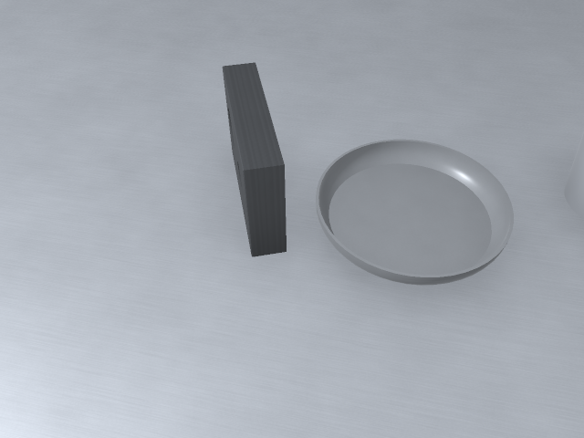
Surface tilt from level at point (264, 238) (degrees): 90 degrees
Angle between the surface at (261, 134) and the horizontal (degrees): 0 degrees
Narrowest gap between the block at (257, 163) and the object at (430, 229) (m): 0.020 m
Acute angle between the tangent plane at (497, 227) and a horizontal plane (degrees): 47 degrees
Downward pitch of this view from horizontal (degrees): 47 degrees
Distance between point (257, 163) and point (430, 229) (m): 0.116 m
